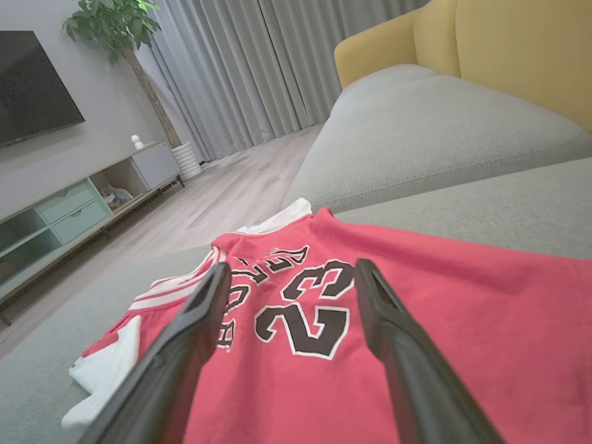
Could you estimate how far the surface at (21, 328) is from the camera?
144.9cm
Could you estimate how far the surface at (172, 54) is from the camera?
356.8cm
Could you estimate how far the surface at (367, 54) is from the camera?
250.7cm
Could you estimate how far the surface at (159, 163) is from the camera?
282.8cm
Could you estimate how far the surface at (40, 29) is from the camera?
238.5cm
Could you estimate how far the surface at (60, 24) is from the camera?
255.8cm
